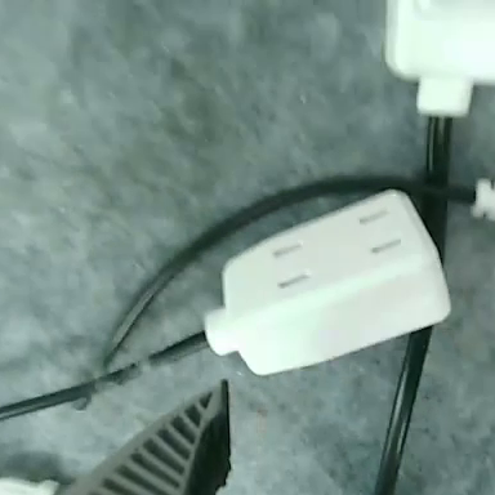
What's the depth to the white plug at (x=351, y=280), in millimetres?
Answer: About 134mm.
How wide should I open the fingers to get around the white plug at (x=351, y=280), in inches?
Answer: 1.3in
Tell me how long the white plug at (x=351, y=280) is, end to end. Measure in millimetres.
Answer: Somewhere around 60mm.
